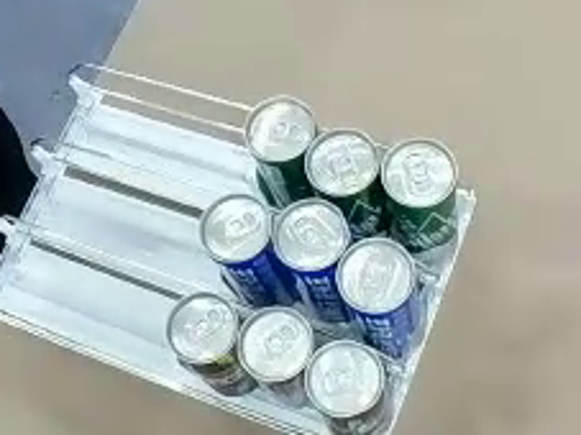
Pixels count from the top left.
Input: If the gripper drifted off the green can @ (421, 170) and ended up over the blue can @ (234, 226), which way did it drift, left or right?
Output: left
Input: Which appears later when sweeping across the photo from right to left, the green can @ (421, 170) or the blue can @ (234, 226)?
Output: the blue can
Input: Viewed in portrait after an anticlockwise quarter-turn, does the rack @ (103, 252) lie toward the bottom or top?
Output: bottom
